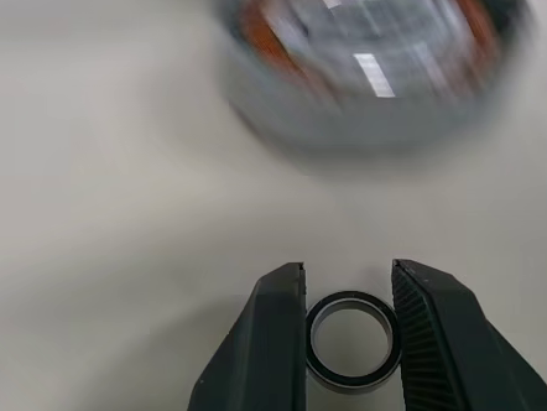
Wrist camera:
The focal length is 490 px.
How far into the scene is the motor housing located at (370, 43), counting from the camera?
14.3 cm
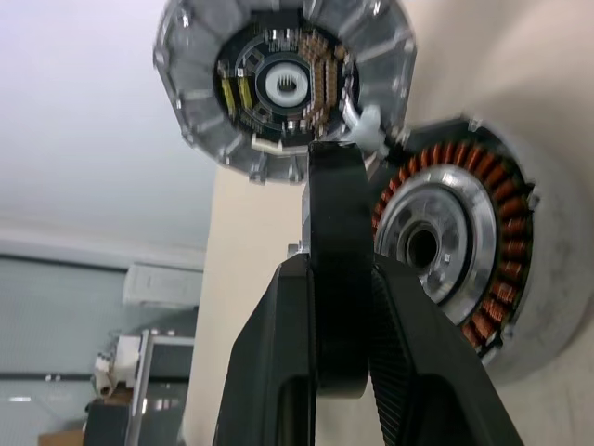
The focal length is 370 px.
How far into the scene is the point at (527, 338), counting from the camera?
9.3 cm
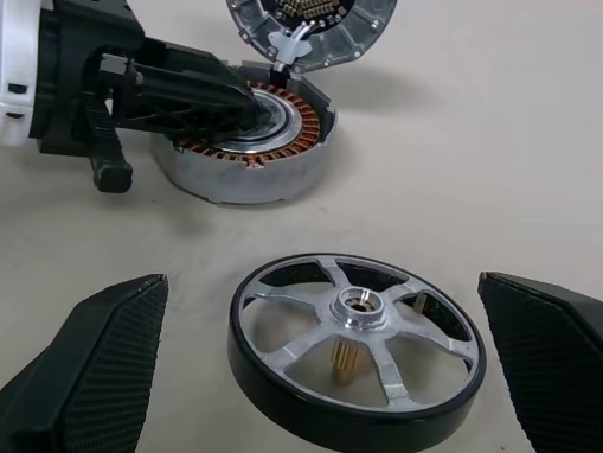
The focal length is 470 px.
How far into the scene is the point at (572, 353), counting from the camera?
7.4 cm
